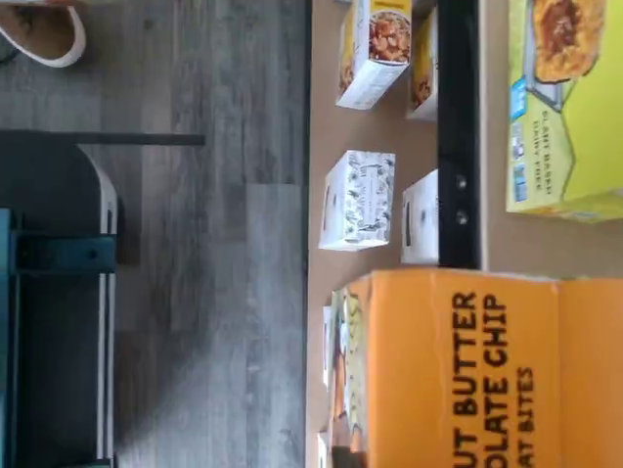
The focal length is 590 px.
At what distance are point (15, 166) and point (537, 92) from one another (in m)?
0.552

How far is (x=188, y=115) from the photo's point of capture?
3.335 ft

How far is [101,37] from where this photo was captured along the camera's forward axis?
39.88 inches

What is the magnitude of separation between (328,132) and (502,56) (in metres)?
0.664

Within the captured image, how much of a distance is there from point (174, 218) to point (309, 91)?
0.322m

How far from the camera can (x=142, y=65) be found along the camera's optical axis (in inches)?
40.00

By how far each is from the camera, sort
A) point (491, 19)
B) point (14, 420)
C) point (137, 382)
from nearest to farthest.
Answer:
point (491, 19) → point (14, 420) → point (137, 382)

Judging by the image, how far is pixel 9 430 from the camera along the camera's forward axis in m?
0.565

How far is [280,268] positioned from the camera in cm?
101.2

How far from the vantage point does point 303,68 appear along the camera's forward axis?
41.55 inches

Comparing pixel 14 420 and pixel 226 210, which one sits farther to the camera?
pixel 226 210

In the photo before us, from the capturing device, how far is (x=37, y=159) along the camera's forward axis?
64.1 centimetres

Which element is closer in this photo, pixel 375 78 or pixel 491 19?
pixel 491 19

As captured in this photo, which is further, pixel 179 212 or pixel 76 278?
pixel 179 212

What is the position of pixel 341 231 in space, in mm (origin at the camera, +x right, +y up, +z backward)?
(41, 3, -785)

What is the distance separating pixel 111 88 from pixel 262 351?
508 mm

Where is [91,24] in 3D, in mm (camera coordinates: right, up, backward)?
(-371, 352, -1013)

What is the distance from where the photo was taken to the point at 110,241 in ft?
2.102

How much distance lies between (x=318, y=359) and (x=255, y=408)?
0.478ft

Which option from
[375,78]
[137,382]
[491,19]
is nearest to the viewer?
[491,19]

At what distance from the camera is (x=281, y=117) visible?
1.040m

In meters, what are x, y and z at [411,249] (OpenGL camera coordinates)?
(0.157, -0.024, -0.921)

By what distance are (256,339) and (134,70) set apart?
500mm
